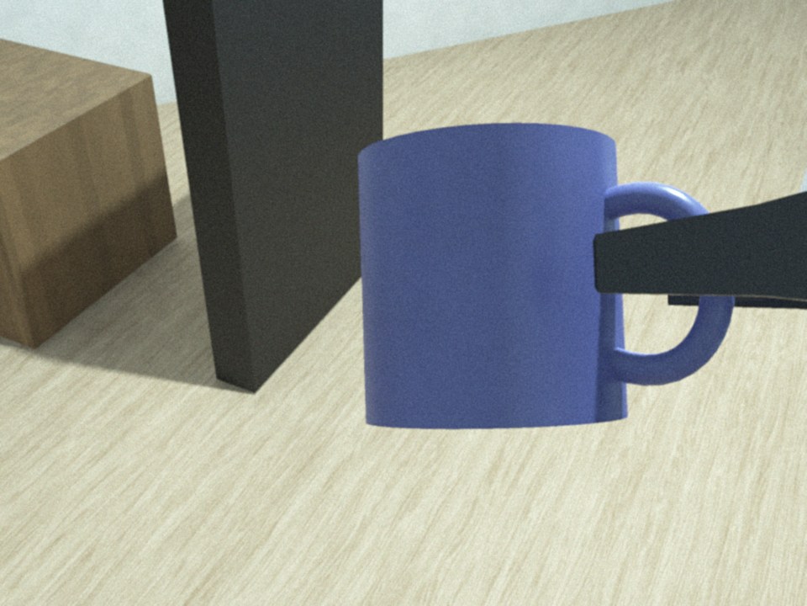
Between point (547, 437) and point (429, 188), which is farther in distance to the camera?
point (547, 437)

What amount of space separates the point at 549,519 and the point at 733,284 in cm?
115.3

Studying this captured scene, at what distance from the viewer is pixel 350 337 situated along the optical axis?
1.652 meters

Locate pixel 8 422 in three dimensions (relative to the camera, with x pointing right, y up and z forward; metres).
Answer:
(-0.630, -0.190, 1.468)

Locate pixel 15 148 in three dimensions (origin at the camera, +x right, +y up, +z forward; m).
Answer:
(-0.609, 0.242, 1.443)

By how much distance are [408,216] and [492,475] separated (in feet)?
3.795

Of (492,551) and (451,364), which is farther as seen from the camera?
(492,551)

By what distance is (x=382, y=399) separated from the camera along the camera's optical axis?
289 millimetres

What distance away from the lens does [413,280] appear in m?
0.280

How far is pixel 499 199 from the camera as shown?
0.892 ft

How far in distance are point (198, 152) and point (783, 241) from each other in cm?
114.3

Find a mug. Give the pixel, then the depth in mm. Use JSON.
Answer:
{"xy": [505, 280], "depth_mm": 271}

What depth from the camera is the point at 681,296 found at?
0.327 m

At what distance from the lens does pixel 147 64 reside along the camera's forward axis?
233.3 cm

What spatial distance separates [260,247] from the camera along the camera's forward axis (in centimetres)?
140.7

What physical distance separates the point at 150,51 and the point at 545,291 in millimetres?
2246

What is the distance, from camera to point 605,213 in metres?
0.289

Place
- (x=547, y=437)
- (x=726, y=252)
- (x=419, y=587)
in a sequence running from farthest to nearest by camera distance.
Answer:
(x=547, y=437) → (x=419, y=587) → (x=726, y=252)
